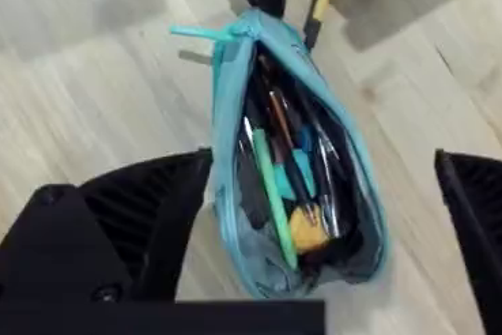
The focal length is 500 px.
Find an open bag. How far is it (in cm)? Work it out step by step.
Location: (291, 185)
Endpoints: (250, 8), (316, 285)
Size in pixels = √((316 - 250)² + (285 - 8)²) = 285 px
True size ≈ 22.0 cm
Depth = focal length × true size / size in pixels = 500 × 22.0 / 285 = 38.6 cm
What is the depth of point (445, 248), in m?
0.450
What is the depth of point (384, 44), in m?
0.472
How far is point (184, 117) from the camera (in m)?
0.423
